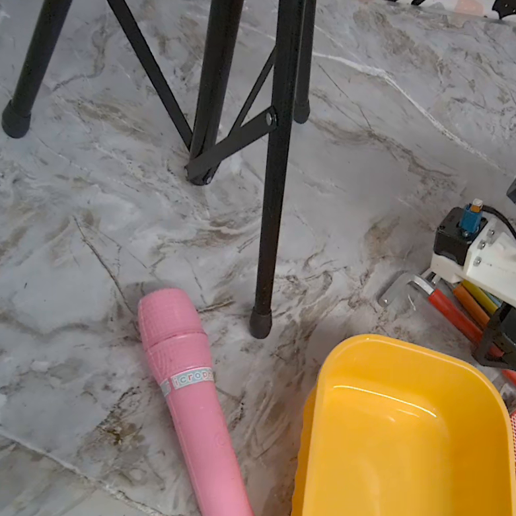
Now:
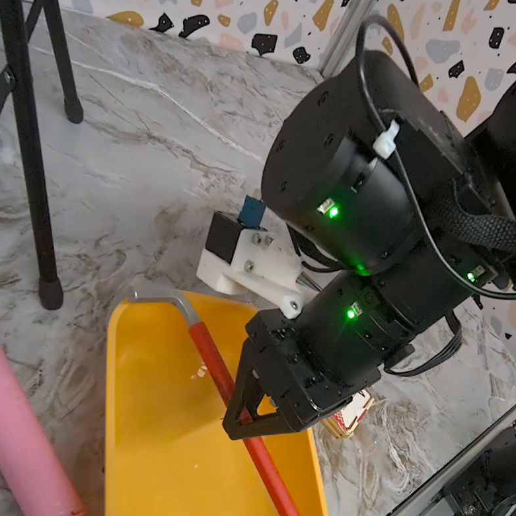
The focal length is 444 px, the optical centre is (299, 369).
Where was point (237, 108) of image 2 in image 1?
[467, 93]
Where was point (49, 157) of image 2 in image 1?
hidden
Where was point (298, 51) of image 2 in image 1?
out of view
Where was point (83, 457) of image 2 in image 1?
[271, 503]
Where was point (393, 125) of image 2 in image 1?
moved
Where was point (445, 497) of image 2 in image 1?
out of view
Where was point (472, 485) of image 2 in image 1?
out of view
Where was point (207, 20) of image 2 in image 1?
out of view
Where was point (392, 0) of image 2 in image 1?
out of view
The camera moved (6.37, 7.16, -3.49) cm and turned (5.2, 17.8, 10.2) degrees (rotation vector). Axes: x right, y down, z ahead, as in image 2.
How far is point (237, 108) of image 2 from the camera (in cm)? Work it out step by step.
Match in image 1: (467, 93)
Lens distortion: small, but non-square pixels can throw off triangulation
Estimated depth ≈ 66.8 cm
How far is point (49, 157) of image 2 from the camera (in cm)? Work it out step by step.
Match in image 1: hidden, so can't triangulate
Estimated depth ≈ 44.8 cm
